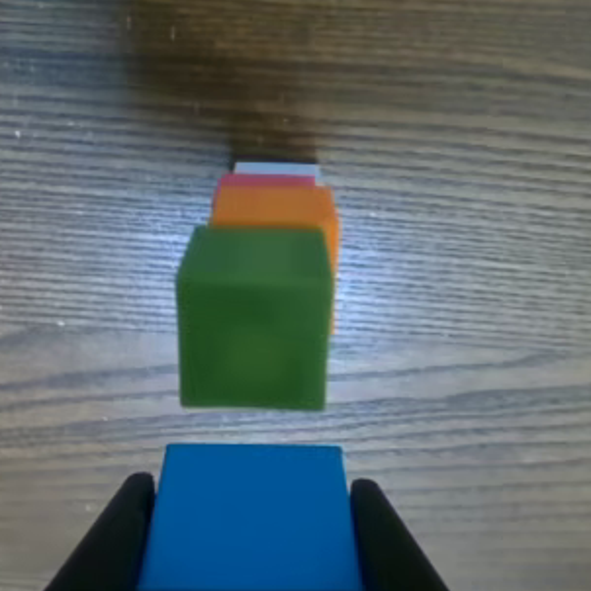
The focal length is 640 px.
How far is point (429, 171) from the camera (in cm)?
19.8
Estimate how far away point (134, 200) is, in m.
0.205
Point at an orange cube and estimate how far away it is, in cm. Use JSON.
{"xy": [276, 206], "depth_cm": 13.6}
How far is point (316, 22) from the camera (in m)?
0.181
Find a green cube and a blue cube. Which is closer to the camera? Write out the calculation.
Green cube: at (255, 284), depth ≈ 10.6 cm
Blue cube: at (249, 574), depth ≈ 7.3 cm
Comparison: 7.3 < 10.6
Closer: blue cube
